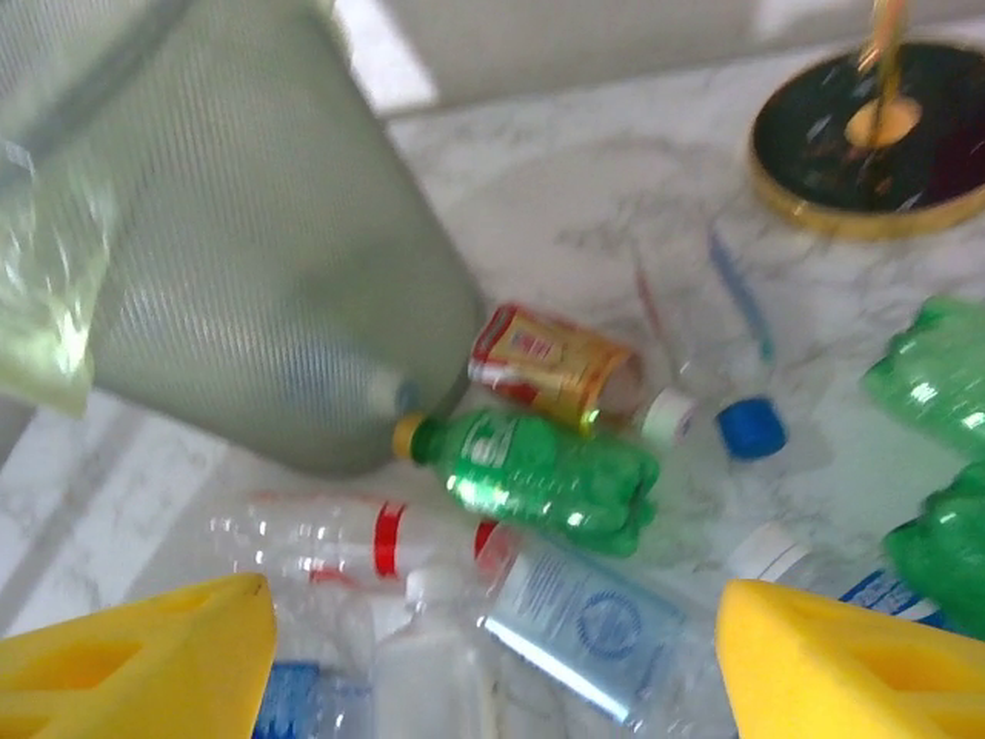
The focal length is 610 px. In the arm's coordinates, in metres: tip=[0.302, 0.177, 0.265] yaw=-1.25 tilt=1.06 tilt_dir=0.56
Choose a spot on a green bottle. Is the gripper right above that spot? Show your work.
Green bottle: pixel (511, 465)
Going straight down, the gripper lands at: (687, 708)
Error right in the image ≈ -0.070 m
Error up in the image ≈ 0.114 m
Image right, in the arm's axes = (cos(yaw), sin(yaw)) = (cos(-1.25), sin(-1.25)) = (0.315, -0.949)
Image up, in the arm's axes = (-sin(yaw), cos(yaw)) = (0.949, 0.315)
Move = error right × image right + error up × image up = -0.070 × (0.315, -0.949) + 0.114 × (0.949, 0.315) = (0.086, 0.102) m
Target = tip + move = (0.302, 0.177) + (0.086, 0.102) = (0.388, 0.279) m
Distance to move = √(0.086² + 0.102²) = 0.133 m
Lined up (within 0.02 m)? 0.133 ≥ 0.02, so no
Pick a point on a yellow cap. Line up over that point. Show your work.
Yellow cap: pixel (408, 424)
Going straight down, the gripper lands at: (687, 708)
Error right in the image ≈ -0.142 m
Error up in the image ≈ 0.159 m
Image right, in the arm's axes = (cos(yaw), sin(yaw)) = (cos(-1.25), sin(-1.25)) = (0.315, -0.949)
Image up, in the arm's axes = (-sin(yaw), cos(yaw)) = (0.949, 0.315)
Move = error right × image right + error up × image up = -0.142 × (0.315, -0.949) + 0.159 × (0.949, 0.315) = (0.106, 0.185) m
Target = tip + move = (0.302, 0.177) + (0.106, 0.185) = (0.408, 0.362) m
Distance to move = √(0.106² + 0.185²) = 0.213 m
Already lined up (within 0.02 m)? 0.213 ≥ 0.02, so no
